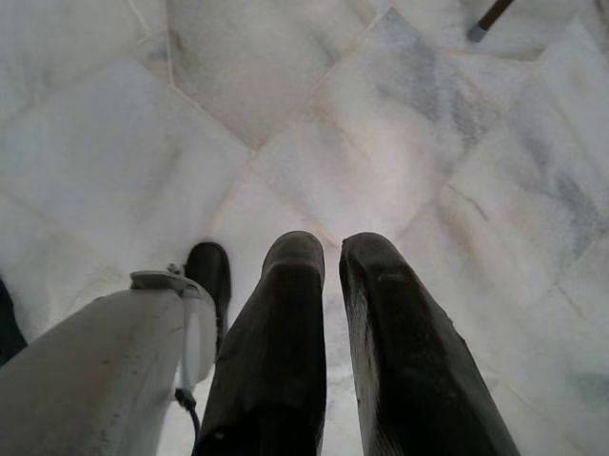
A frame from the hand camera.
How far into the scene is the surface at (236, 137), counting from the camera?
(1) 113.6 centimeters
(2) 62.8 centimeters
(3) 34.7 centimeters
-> 2
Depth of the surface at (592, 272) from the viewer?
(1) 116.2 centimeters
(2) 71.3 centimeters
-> 2
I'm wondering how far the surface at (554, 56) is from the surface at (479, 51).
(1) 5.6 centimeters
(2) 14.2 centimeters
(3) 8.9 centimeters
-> 2
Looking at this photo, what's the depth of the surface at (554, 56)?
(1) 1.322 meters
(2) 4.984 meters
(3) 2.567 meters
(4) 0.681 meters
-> 4
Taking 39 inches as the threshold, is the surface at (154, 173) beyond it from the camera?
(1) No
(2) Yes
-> 1
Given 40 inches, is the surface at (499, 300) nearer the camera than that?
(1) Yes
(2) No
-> 1
